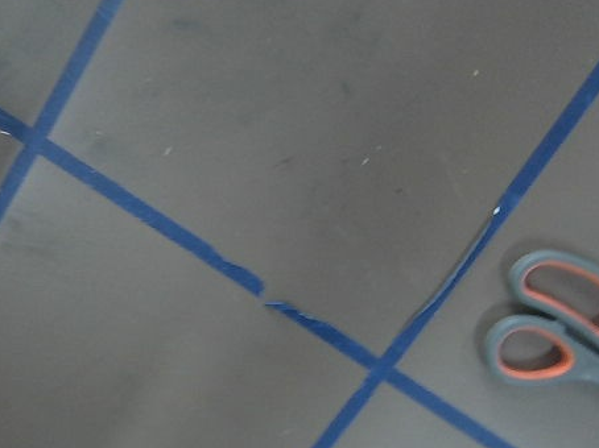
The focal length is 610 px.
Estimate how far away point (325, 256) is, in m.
0.343
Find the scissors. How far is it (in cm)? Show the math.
Position in the image: (597, 351)
Opposite edges: (563, 381), (584, 259)
Size in the image = sqrt((584 - 563)**2 + (381 - 259)**2) = 124 px
True size ~ 6.9 cm
Distance = focal length * true size / size in the image = 610 * 6.9 / 124 = 33.9 cm
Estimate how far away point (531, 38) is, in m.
0.312
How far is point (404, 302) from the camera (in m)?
0.345
